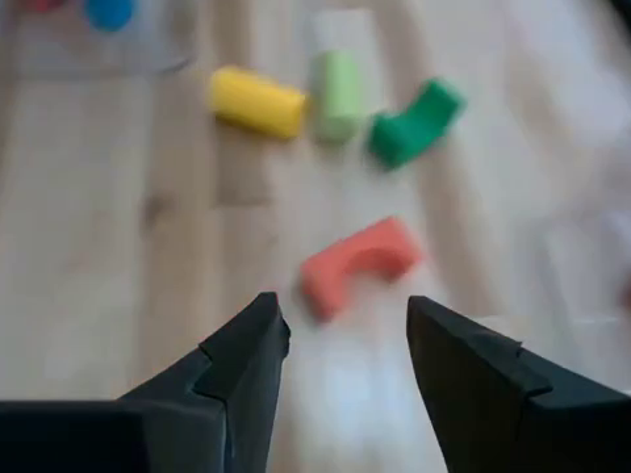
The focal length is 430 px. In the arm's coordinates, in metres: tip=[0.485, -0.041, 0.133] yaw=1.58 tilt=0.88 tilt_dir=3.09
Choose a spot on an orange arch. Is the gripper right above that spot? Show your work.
Orange arch: at (359, 267)
Where the gripper would land: (309, 396)
Offset right in the image ≈ 0.026 m
Offset up in the image ≈ 0.064 m
Image right, in the arm's axes = (cos(yaw), sin(yaw)) = (cos(1.58), sin(1.58)) = (-0.009, 1.000)
Image up, in the arm's axes = (-sin(yaw), cos(yaw)) = (-1.000, -0.009)
Move = offset right × image right + offset up × image up = 0.026 × (-0.009, 1.000) + 0.064 × (-1.000, -0.009) = (-0.064, 0.025) m
Goal = tip + move = (0.485, -0.041) + (-0.064, 0.025) = (0.421, -0.016) m
Length of the move = √((-0.064)² + 0.025²) = 0.069 m
Lined up (within 0.02 m)? 0.069 ≥ 0.02, so no
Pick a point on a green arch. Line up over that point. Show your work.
Green arch: at (417, 124)
Where the gripper would land: (309, 396)
Offset right in the image ≈ 0.070 m
Offset up in the image ≈ 0.170 m
Image right, in the arm's axes = (cos(yaw), sin(yaw)) = (cos(1.58), sin(1.58)) = (-0.009, 1.000)
Image up, in the arm's axes = (-sin(yaw), cos(yaw)) = (-1.000, -0.009)
Move = offset right × image right + offset up × image up = 0.070 × (-0.009, 1.000) + 0.170 × (-1.000, -0.009) = (-0.171, 0.068) m
Goal = tip + move = (0.485, -0.041) + (-0.171, 0.068) = (0.314, 0.027) m
Length of the move = √((-0.171)² + 0.068²) = 0.184 m
Lined up before moving (within 0.02 m)? 0.184 ≥ 0.02, so no
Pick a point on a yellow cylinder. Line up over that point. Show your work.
Yellow cylinder: at (258, 101)
Where the gripper would land: (309, 396)
Offset right in the image ≈ -0.036 m
Offset up in the image ≈ 0.174 m
Image right, in the arm's axes = (cos(yaw), sin(yaw)) = (cos(1.58), sin(1.58)) = (-0.009, 1.000)
Image up, in the arm's axes = (-sin(yaw), cos(yaw)) = (-1.000, -0.009)
Move = offset right × image right + offset up × image up = -0.036 × (-0.009, 1.000) + 0.174 × (-1.000, -0.009) = (-0.174, -0.038) m
Goal = tip + move = (0.485, -0.041) + (-0.174, -0.038) = (0.311, -0.079) m
Length of the move = √((-0.174)² + (-0.038)²) = 0.178 m
Lined up before moving (within 0.02 m)? 0.178 ≥ 0.02, so no
